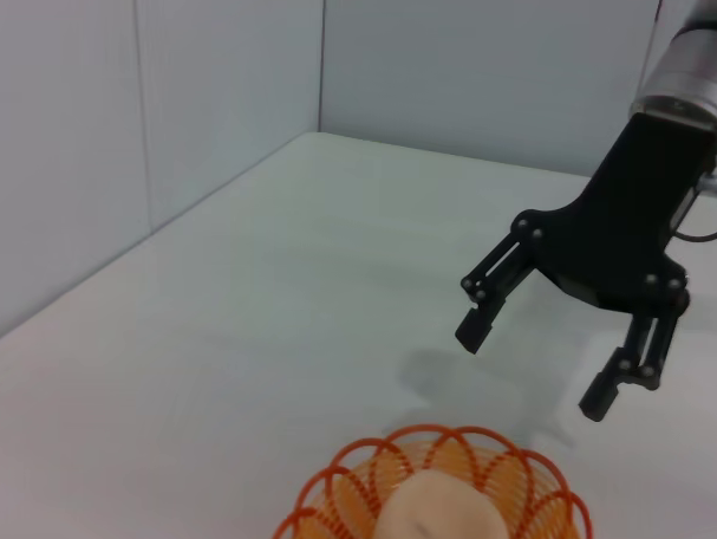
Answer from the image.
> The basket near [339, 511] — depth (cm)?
33.5
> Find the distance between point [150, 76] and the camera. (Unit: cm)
56.8
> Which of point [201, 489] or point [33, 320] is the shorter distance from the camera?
point [201, 489]
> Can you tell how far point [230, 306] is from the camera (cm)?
54.9
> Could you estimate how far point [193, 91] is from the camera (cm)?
62.9
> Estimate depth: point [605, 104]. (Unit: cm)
81.7
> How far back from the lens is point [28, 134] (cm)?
46.3
